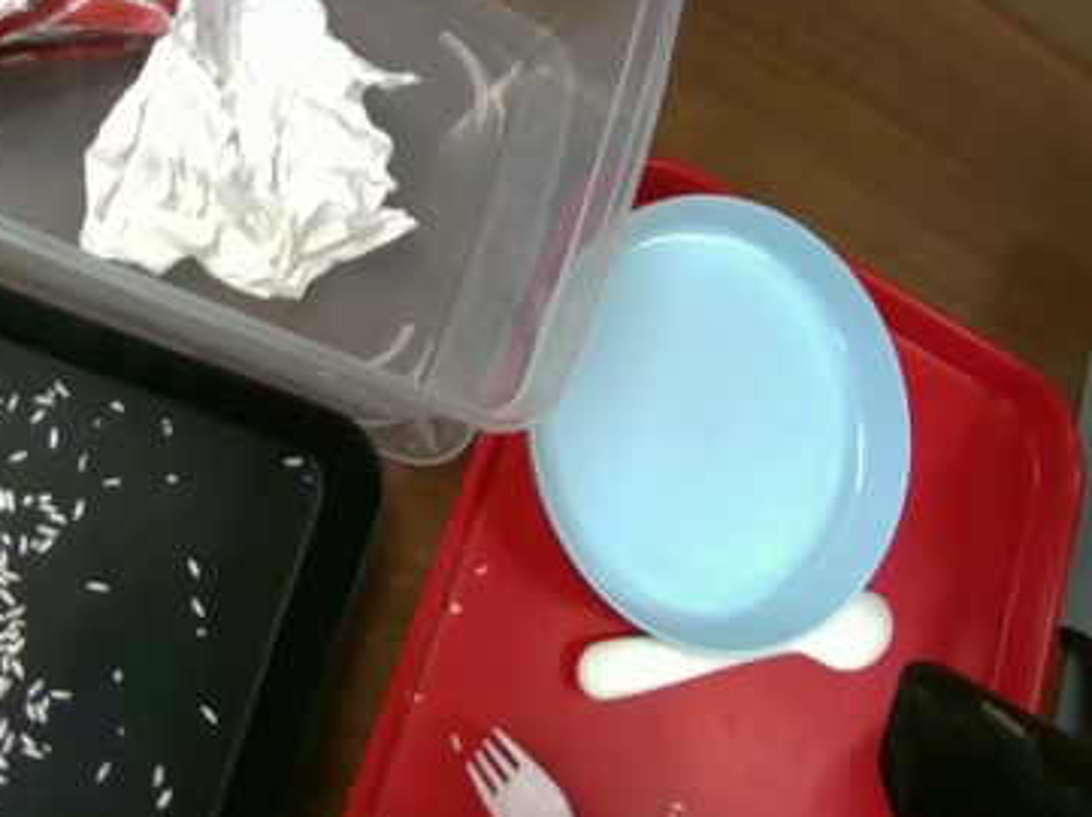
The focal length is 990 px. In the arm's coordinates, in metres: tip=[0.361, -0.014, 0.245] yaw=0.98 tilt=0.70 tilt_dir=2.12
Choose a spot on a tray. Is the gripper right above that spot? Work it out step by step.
Tray: pixel (721, 770)
Going straight down, the gripper lands at: (161, 581)
Gap right in the picture ≈ 0.224 m
Gap up in the picture ≈ -0.077 m
Picture right, in the arm's axes = (cos(yaw), sin(yaw)) = (cos(0.98), sin(0.98)) = (0.557, 0.830)
Picture up, in the arm's axes = (-sin(yaw), cos(yaw)) = (-0.830, 0.557)
Move = gap right × picture right + gap up × picture up = 0.224 × (0.557, 0.830) + (-0.077) × (-0.830, 0.557) = (0.189, 0.143) m
Target = tip + move = (0.361, -0.014) + (0.189, 0.143) = (0.550, 0.129) m
Distance to move = √(0.189² + 0.143²) = 0.237 m
Lined up (within 0.02 m)? 0.237 ≥ 0.02, so no
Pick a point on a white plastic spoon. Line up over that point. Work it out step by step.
White plastic spoon: pixel (633, 664)
Going straight down, the gripper lands at: (161, 581)
Gap right in the picture ≈ 0.180 m
Gap up in the picture ≈ -0.033 m
Picture right, in the arm's axes = (cos(yaw), sin(yaw)) = (cos(0.98), sin(0.98)) = (0.557, 0.830)
Picture up, in the arm's axes = (-sin(yaw), cos(yaw)) = (-0.830, 0.557)
Move = gap right × picture right + gap up × picture up = 0.180 × (0.557, 0.830) + (-0.033) × (-0.830, 0.557) = (0.128, 0.131) m
Target = tip + move = (0.361, -0.014) + (0.128, 0.131) = (0.489, 0.117) m
Distance to move = √(0.128² + 0.131²) = 0.183 m
Lined up to begin with (within 0.02 m)? 0.183 ≥ 0.02, so no
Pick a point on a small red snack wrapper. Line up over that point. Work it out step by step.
Small red snack wrapper: pixel (95, 16)
Going straight down, the gripper lands at: (161, 581)
Gap right in the picture ≈ -0.034 m
Gap up in the picture ≈ 0.185 m
Picture right, in the arm's axes = (cos(yaw), sin(yaw)) = (cos(0.98), sin(0.98)) = (0.557, 0.830)
Picture up, in the arm's axes = (-sin(yaw), cos(yaw)) = (-0.830, 0.557)
Move = gap right × picture right + gap up × picture up = -0.034 × (0.557, 0.830) + 0.185 × (-0.830, 0.557) = (-0.172, 0.075) m
Target = tip + move = (0.361, -0.014) + (-0.172, 0.075) = (0.189, 0.061) m
Distance to move = √((-0.172)² + 0.075²) = 0.188 m
Lined up to begin with (within 0.02 m)? 0.188 ≥ 0.02, so no
